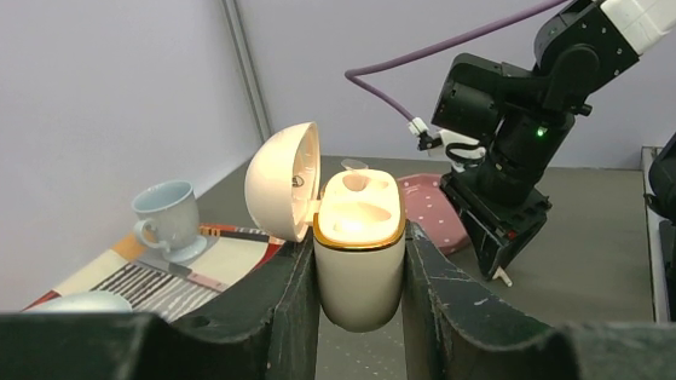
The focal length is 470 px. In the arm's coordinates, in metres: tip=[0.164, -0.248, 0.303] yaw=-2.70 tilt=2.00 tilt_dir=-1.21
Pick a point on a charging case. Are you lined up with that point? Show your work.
Charging case: pixel (356, 219)
Where the gripper would land if it went straight down: (361, 233)
Error right in the picture ≈ 0.003 m
Error up in the picture ≈ -0.027 m (as if seen from straight overhead; perspective puts the point's pixel above the landing spot)
Picture right, in the arm's axes = (cos(yaw), sin(yaw)) = (cos(-2.70), sin(-2.70)) = (-0.904, -0.427)
Picture up, in the arm's axes = (-sin(yaw), cos(yaw)) = (0.427, -0.904)
Move = error right × picture right + error up × picture up = 0.003 × (-0.904, -0.427) + (-0.027) × (0.427, -0.904) = (-0.014, 0.023) m
New position = tip + move = (0.164, -0.248) + (-0.014, 0.023) = (0.150, -0.225) m
Distance to move = √((-0.014)² + 0.023²) = 0.027 m
Lined up (within 0.02 m)? 0.027 ≥ 0.02, so no
